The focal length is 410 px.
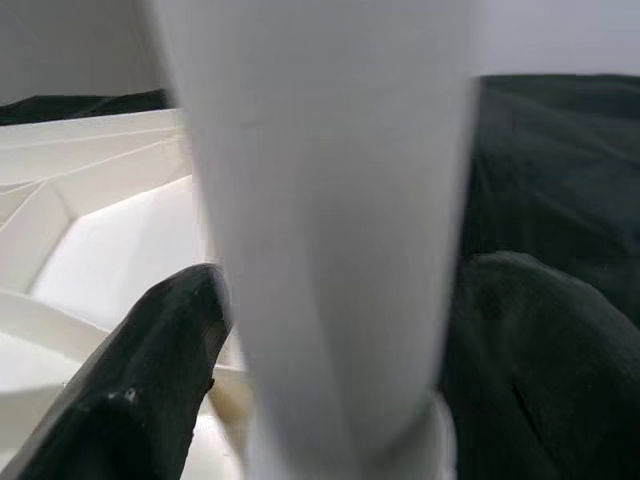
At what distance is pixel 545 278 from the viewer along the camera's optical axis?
0.073 metres

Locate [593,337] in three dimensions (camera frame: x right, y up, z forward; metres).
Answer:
(0.041, -0.015, 0.061)

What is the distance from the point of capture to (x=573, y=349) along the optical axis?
0.063 meters

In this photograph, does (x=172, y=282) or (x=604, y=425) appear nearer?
(x=604, y=425)

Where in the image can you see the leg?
(330,200)

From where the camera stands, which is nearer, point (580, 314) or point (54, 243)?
point (580, 314)

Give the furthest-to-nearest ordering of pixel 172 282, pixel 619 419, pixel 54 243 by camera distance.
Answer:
pixel 54 243 > pixel 172 282 > pixel 619 419

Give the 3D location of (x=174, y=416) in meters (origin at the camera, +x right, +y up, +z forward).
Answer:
(-0.023, -0.028, 0.063)

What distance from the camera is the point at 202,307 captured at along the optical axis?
7.5 cm

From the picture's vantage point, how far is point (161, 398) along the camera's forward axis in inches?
2.38

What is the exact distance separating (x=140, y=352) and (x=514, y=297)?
0.066 meters

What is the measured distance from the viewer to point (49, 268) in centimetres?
29.6

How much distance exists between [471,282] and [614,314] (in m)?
0.025

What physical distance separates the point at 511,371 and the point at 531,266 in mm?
20

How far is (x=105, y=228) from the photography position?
1.100 feet

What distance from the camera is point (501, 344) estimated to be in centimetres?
7.8

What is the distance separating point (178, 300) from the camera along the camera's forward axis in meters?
0.072

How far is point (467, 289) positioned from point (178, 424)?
59 mm
